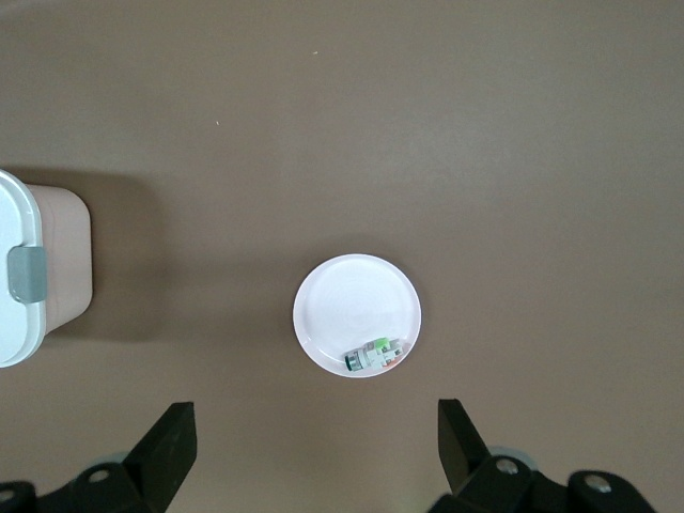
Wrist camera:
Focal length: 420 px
depth of point (216, 140)
[1] 32 cm
[2] 59 cm
2
Which is the more distant of point (617, 338) and point (60, 493)?
[1] point (60, 493)
[2] point (617, 338)
2
Given point (64, 430) and point (4, 208), return the one closer to the camera.
[1] point (4, 208)
[2] point (64, 430)
1
Guess how far point (552, 345) is from the lens.
[1] 102 cm
[2] 287 cm
[3] 61 cm
[4] 171 cm
3
For this image, determine the depth of point (632, 351).
[1] 127 cm
[2] 28 cm
[3] 268 cm
[4] 60 cm
4
